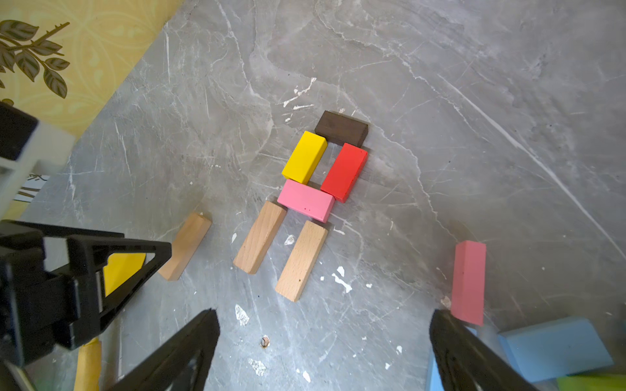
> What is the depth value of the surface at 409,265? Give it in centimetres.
21.5 centimetres
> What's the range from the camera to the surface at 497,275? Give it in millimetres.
195 millimetres
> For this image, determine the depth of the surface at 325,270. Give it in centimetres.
23.3 centimetres
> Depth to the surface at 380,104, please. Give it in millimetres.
279 millimetres
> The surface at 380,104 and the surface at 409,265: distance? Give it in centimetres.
18.4 centimetres
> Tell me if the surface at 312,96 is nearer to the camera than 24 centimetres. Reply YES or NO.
NO
